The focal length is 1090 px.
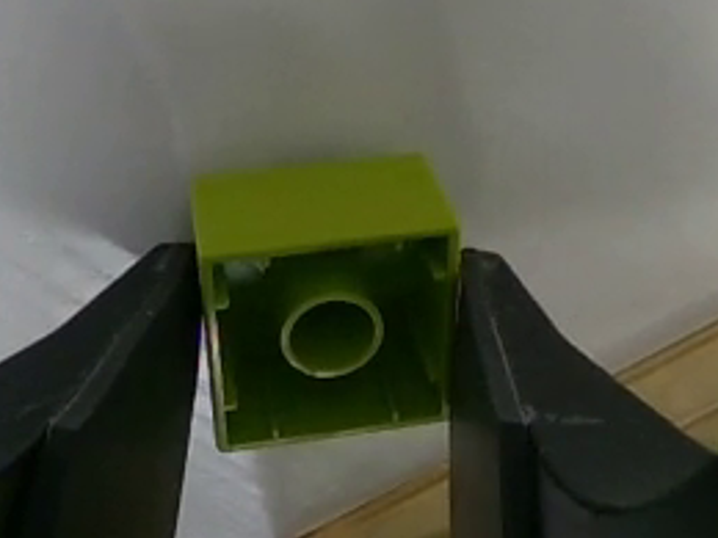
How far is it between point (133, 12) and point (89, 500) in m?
0.065

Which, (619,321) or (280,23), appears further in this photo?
(619,321)

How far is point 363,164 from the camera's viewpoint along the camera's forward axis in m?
0.147

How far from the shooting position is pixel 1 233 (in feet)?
0.478

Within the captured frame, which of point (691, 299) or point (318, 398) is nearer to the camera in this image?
point (318, 398)

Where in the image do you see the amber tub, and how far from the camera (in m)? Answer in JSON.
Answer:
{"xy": [711, 373], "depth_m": 0.184}

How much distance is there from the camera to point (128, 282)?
0.417 ft

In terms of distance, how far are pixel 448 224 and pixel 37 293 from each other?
0.195 feet

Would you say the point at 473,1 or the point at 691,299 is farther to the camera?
the point at 691,299

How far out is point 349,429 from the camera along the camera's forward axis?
0.478 ft

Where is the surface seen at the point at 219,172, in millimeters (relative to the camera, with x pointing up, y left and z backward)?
(13, 19, -146)

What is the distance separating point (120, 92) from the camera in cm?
13.8

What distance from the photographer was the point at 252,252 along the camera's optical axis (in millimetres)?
130

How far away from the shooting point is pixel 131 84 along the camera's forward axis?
0.137m

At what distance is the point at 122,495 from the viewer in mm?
105

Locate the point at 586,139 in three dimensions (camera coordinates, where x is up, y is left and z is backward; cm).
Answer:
(1.9, -3.3, -15.5)

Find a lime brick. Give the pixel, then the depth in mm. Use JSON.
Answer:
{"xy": [316, 208], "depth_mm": 138}

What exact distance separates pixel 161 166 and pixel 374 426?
0.045 m

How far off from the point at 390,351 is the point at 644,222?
46mm
